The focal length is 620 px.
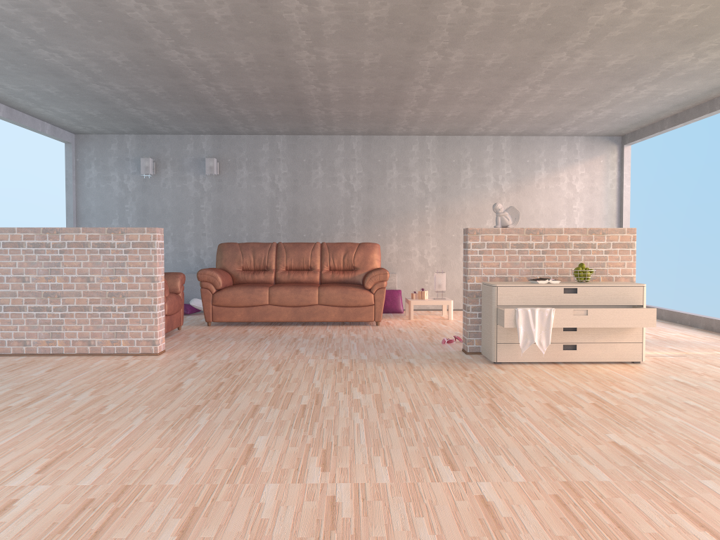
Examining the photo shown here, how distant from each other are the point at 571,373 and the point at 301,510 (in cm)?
286

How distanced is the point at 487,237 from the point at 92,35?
343cm

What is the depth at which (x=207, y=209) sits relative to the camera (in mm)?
8743

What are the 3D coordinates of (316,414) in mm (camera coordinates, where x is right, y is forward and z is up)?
(-235, 3330, -772)

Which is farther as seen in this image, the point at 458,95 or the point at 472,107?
the point at 472,107

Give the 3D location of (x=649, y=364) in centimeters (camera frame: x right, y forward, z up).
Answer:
(221, 476, -72)

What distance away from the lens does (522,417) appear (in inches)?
129

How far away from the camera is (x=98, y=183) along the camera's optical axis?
8.70 m

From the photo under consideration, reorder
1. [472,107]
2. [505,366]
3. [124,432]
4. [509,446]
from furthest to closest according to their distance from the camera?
1. [472,107]
2. [505,366]
3. [124,432]
4. [509,446]

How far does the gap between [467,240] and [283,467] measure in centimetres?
309

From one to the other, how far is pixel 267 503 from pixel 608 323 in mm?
3225

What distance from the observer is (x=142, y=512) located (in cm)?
210

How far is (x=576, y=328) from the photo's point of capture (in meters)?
4.79

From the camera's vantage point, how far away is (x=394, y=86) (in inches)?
240

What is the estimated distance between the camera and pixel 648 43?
15.9ft

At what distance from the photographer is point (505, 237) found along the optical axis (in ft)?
17.0

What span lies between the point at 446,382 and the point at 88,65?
4056mm

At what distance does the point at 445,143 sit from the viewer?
8781mm

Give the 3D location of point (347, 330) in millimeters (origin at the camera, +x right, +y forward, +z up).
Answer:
(-133, 6760, -652)

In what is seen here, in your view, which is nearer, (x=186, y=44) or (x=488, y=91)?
(x=186, y=44)

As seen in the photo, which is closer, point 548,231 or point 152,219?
point 548,231

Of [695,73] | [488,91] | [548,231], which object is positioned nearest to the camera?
[548,231]

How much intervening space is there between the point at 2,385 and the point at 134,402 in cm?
111
